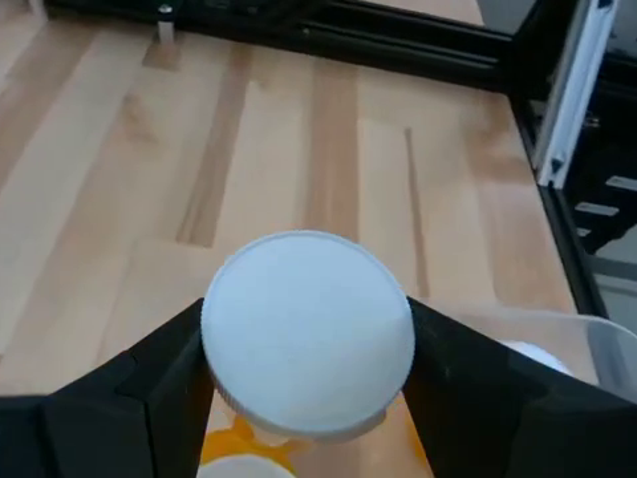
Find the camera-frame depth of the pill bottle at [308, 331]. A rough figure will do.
approximately 9 cm
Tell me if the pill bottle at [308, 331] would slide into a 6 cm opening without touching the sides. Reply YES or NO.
YES
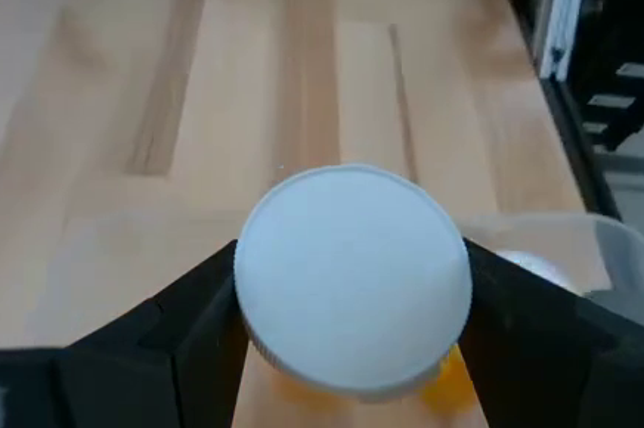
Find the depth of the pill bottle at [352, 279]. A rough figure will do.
approximately 9 cm
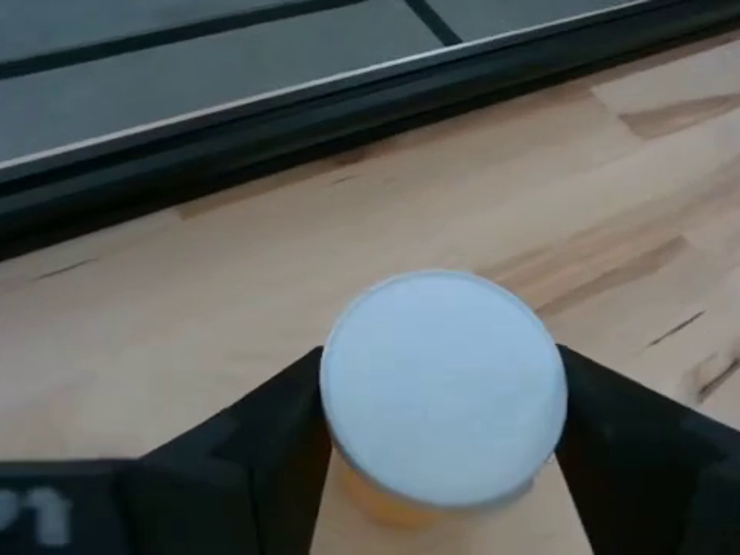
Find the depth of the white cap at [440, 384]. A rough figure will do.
approximately 9 cm
